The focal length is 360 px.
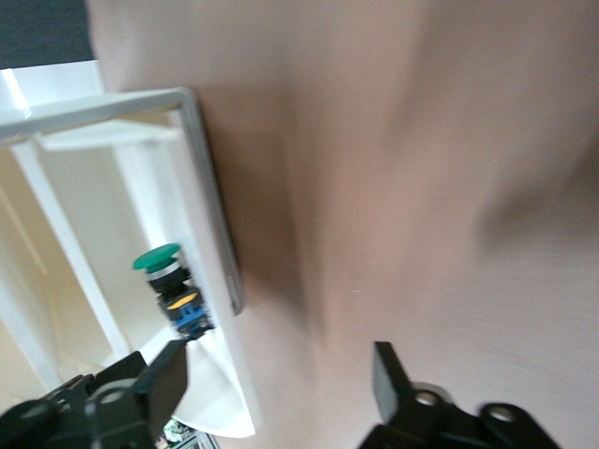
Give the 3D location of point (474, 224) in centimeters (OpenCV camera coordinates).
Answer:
(8.1, -0.2, 17.0)

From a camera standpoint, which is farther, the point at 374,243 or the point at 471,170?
the point at 374,243

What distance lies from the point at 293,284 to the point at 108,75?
545 millimetres

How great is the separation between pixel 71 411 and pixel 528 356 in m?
0.190

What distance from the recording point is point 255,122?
0.958 feet

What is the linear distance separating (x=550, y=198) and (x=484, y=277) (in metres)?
0.051

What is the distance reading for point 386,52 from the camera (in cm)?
17.4

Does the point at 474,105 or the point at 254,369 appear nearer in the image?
the point at 474,105

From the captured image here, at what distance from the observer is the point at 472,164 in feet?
0.526

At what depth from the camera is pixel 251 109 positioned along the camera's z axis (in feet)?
0.958

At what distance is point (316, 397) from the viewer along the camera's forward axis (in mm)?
401

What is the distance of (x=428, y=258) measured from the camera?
0.200 metres

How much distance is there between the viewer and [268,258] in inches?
14.60

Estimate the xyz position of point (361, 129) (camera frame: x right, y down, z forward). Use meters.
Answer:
(0.033, -0.056, 0.205)

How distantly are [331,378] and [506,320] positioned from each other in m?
0.217

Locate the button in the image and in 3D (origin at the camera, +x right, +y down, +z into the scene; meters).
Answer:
[168,281], at (-0.114, 0.045, 0.309)

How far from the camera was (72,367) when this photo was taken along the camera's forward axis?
0.414 m

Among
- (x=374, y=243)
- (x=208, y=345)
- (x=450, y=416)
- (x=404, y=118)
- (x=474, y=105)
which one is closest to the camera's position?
(x=450, y=416)
